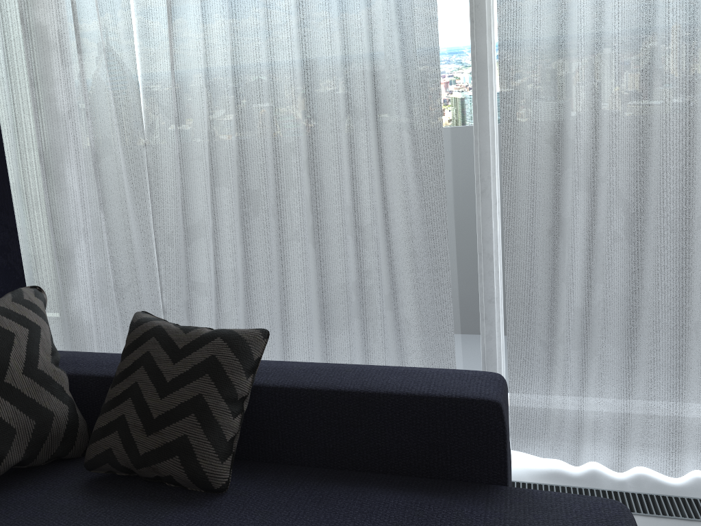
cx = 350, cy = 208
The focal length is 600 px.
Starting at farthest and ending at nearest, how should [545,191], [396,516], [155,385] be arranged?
[545,191]
[155,385]
[396,516]

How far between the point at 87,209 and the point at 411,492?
166 cm

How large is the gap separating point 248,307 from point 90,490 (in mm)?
874

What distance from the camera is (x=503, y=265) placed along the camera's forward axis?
7.04 feet

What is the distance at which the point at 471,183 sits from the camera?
2.07 meters

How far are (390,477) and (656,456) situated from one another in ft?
3.19

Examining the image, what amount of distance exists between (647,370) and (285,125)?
1415mm

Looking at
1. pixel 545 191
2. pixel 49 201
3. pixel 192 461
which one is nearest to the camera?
pixel 192 461

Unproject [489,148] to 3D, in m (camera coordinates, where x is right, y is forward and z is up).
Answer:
(0.46, 2.01, 0.20)

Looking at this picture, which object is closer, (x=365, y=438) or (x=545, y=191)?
(x=365, y=438)

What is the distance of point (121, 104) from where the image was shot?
2.26 metres

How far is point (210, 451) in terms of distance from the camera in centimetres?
138

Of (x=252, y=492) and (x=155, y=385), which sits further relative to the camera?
(x=155, y=385)

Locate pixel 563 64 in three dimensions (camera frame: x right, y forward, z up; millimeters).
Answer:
(614, 1742, 418)

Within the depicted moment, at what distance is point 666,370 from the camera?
1842 mm

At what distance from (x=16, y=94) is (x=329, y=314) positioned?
151 centimetres

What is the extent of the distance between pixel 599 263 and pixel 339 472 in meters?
1.00

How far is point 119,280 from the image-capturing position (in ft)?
7.70

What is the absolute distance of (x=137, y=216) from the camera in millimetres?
2314

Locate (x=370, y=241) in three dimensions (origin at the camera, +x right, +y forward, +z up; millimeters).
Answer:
(70, 2103, -113)

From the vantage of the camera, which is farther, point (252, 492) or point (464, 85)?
point (464, 85)

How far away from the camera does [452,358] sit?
2.07m

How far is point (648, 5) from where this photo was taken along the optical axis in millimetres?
1679
